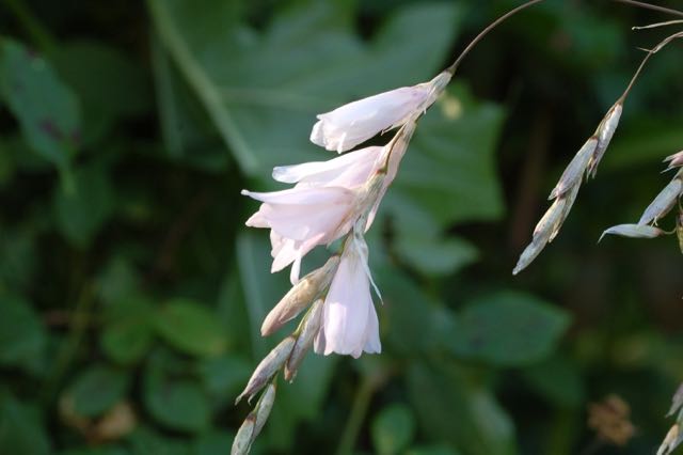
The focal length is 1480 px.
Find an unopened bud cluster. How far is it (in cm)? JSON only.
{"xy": [570, 187], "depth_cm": 37.0}
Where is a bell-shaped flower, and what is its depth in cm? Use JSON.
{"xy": [375, 114], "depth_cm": 38.4}
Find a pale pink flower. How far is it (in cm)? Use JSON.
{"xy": [311, 203], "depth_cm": 37.3}
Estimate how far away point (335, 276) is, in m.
0.378
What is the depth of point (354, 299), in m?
0.378
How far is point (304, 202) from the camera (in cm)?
37.3
